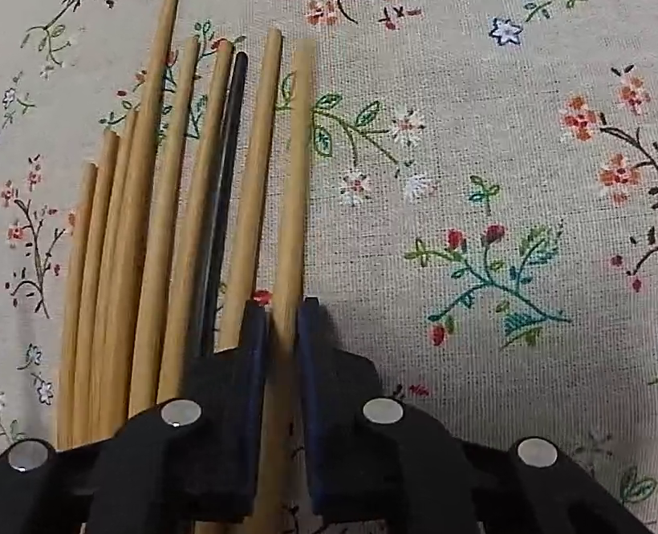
**I wonder if point <606, 483> is further away from the camera than point <164, 325>.
1: No
2: Yes**
1

**Is point <110, 400> or point <496, 311> the nearer one?
1: point <110, 400>
2: point <496, 311>**
2

**Checking: how far is point <110, 400> from point <496, 311>?
1: 112mm
2: 63mm**
1

**In this picture, how far from the camera is point <521, 183>?
1: 115mm
2: 65mm**
1

**Determine the distance from point <458, 77> to point <406, 101>.**
16mm

**Point <606, 483> from point <521, 183>, distance?
1: 80mm
2: 120mm**
1

**Need depth of point <458, 77> from the camera.
1: 203mm
2: 121mm**
2

